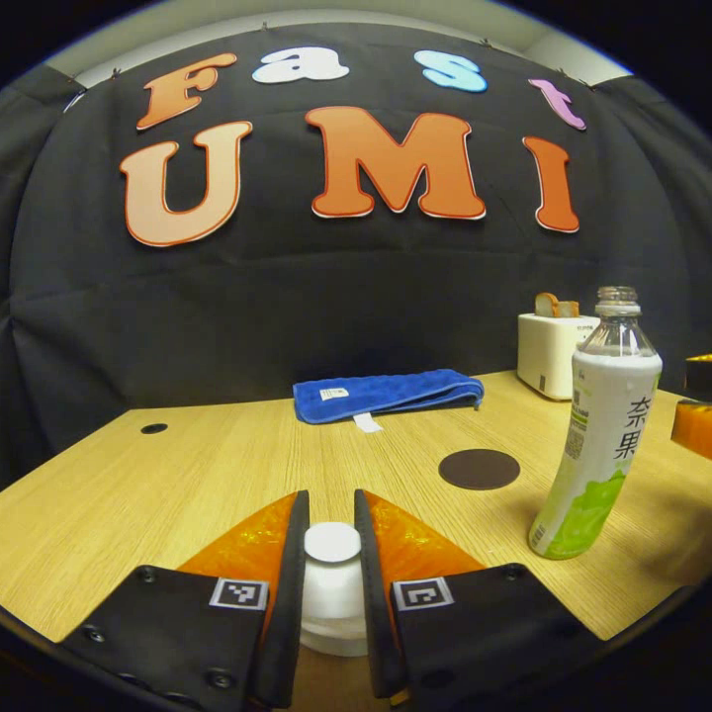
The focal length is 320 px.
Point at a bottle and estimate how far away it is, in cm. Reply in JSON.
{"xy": [578, 492], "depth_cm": 13.2}
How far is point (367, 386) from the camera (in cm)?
60.7
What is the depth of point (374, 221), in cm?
56.1
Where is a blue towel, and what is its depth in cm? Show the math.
Pixel: (332, 399)
Endpoints: (295, 404), (482, 384)
Size in pixels = sqrt((482 - 295)^2 + (404 - 384)^2) = 188 px
Actual size ≈ 35.2 cm
Distance = focal length * actual size / size in pixels = 320 * 35.2 / 188 = 59.9 cm
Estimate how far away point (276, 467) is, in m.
0.39
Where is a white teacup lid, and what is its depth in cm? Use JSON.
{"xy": [332, 540], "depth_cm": 10.3}
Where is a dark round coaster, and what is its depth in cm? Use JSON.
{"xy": [473, 468], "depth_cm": 32.4}
